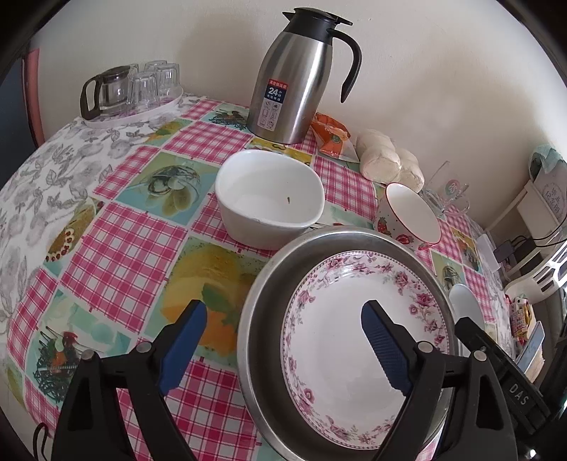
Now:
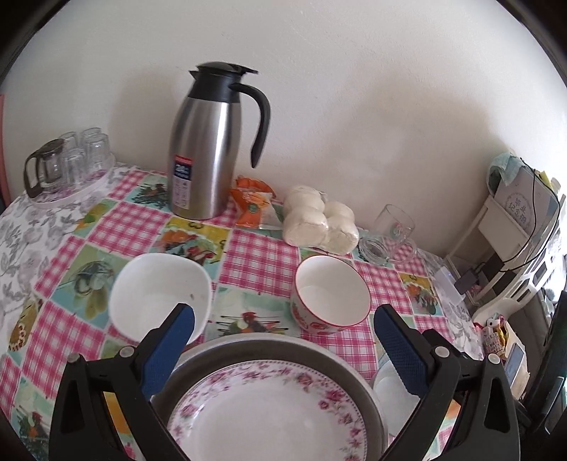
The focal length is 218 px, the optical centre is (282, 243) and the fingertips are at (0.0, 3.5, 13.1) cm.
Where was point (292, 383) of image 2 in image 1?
[390, 283]
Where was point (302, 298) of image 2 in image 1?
[394, 211]
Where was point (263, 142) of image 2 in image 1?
[353, 81]
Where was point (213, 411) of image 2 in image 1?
[320, 306]
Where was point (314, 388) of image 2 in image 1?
[407, 291]
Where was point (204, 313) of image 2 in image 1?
[318, 203]
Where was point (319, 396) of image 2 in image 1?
[411, 299]
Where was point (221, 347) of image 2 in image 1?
[335, 236]
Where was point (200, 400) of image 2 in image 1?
[314, 288]
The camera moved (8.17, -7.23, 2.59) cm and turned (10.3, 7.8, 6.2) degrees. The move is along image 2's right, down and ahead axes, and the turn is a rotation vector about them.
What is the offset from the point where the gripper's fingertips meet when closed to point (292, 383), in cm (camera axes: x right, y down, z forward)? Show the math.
Match in image 1: (390, 283)
Lens distortion: too large to triangulate
Estimated depth: about 18.6 cm
Right of the camera: about 1.0 cm
Down from the camera: about 14.0 cm
Offset = (right, down, depth) - fingertips = (1.0, 14.0, 18.6) - (0.0, 3.5, 13.1) = (1.0, 10.5, 5.5) cm
Would the fingertips close on that exact spot? no
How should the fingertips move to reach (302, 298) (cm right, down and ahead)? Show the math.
Match in image 1: (394, 211)
Lens distortion: too large to triangulate
Estimated depth: about 24.6 cm
Right of the camera: about 2.3 cm
Down from the camera: about 6.4 cm
Offset = (right, down, depth) - fingertips = (2.3, 6.4, 24.6) - (0.0, 3.5, 13.1) = (2.3, 2.9, 11.5) cm
Would the fingertips close on that exact spot? no
